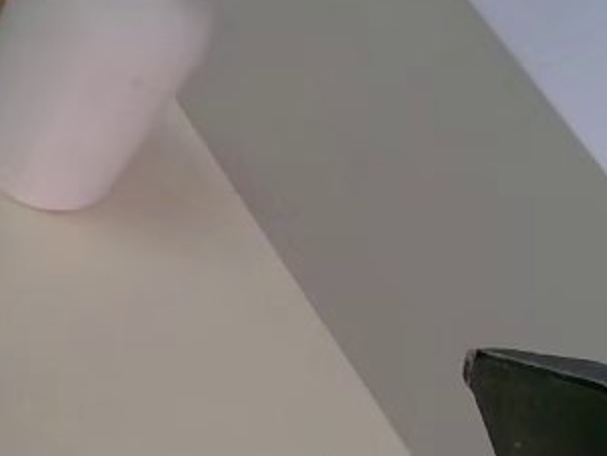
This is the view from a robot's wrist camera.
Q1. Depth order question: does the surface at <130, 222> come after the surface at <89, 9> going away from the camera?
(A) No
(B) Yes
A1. (B)

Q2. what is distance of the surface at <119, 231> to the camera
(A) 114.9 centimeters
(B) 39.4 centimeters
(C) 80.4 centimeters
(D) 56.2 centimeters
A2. (B)

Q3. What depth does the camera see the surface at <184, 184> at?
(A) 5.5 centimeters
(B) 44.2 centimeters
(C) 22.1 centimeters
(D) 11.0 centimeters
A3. (B)

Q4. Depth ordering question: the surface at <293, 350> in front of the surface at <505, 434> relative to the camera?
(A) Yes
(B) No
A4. (B)

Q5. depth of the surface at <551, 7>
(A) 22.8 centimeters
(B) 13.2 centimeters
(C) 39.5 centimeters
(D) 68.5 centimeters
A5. (D)

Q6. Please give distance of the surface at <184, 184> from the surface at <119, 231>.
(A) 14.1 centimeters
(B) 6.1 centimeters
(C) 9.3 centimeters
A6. (B)

